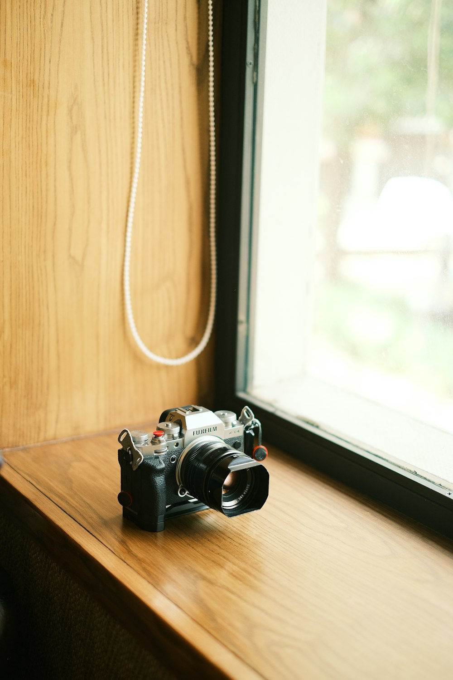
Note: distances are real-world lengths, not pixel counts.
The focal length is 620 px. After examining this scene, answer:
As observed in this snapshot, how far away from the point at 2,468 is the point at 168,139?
2.17 feet

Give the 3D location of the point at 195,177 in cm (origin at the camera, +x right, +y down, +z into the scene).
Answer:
(-6, -32, 123)

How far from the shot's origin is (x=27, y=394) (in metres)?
1.11

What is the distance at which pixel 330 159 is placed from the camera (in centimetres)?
118

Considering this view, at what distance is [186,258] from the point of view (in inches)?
49.2

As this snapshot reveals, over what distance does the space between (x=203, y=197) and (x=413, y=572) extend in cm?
79

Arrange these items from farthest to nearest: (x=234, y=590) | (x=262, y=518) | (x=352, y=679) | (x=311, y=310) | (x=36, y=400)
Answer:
(x=311, y=310) → (x=36, y=400) → (x=262, y=518) → (x=234, y=590) → (x=352, y=679)

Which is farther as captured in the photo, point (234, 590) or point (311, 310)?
point (311, 310)

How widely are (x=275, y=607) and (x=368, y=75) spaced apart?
2.83 feet

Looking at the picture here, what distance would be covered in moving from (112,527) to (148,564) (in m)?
0.11

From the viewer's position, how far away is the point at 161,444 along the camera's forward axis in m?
0.88

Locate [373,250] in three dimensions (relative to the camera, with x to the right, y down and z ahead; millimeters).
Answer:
(265, -162, 1128)

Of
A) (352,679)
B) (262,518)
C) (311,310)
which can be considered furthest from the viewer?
(311,310)

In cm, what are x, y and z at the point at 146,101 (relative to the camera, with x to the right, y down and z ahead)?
(-14, -43, 113)

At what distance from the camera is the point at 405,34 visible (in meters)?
1.01

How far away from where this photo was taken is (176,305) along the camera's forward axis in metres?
1.25

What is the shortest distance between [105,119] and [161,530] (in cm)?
70

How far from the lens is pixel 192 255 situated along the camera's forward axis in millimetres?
1257

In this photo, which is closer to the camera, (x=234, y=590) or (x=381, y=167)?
(x=234, y=590)

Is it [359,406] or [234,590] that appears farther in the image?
[359,406]

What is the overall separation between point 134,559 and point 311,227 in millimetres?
747

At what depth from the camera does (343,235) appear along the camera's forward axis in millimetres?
1185

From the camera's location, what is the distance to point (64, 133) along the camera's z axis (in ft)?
3.46
